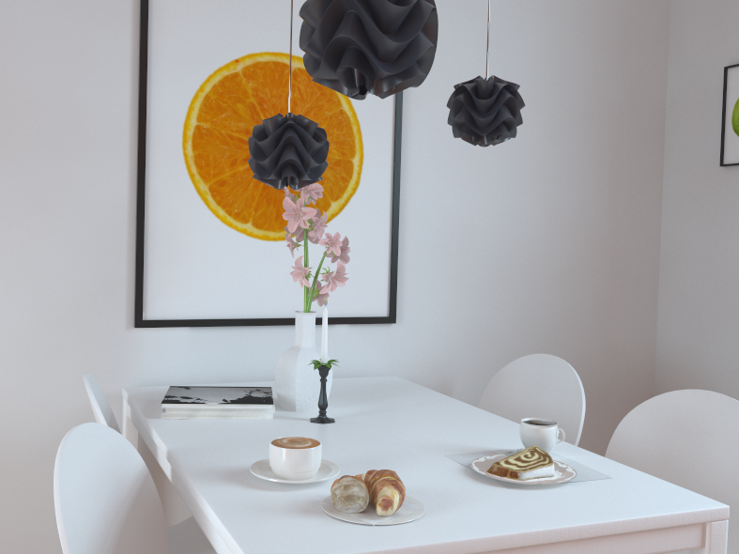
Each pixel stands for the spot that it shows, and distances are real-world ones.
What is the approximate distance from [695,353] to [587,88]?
968mm

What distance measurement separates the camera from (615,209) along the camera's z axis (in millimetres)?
2938

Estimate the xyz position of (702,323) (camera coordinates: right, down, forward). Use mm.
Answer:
(1113, 155, 2855)

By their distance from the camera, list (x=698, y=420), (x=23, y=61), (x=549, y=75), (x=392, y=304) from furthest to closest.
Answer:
(x=549, y=75) → (x=392, y=304) → (x=23, y=61) → (x=698, y=420)

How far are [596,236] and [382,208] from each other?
2.70 ft

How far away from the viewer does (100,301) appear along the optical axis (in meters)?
2.24

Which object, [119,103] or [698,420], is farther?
[119,103]

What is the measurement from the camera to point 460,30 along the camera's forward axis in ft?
8.68

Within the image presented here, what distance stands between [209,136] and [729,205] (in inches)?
66.0

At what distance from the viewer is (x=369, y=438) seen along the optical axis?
70.6 inches

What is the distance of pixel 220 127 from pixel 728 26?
1.69 metres

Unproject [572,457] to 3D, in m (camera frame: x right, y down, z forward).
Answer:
(0.41, 0.36, 1.71)

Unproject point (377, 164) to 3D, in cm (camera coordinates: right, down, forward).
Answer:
(2, -34, 254)

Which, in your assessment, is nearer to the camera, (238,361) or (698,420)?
(698,420)

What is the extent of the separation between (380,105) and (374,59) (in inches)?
34.2

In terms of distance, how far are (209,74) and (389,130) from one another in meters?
0.58

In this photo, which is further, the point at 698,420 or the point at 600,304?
the point at 600,304

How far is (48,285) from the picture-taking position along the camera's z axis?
2.18 metres

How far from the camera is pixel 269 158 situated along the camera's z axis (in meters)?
1.66

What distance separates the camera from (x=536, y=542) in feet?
4.20

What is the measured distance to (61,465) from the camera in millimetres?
1282

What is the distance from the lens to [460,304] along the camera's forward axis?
107 inches

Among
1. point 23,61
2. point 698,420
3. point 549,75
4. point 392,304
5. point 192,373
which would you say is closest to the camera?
point 698,420
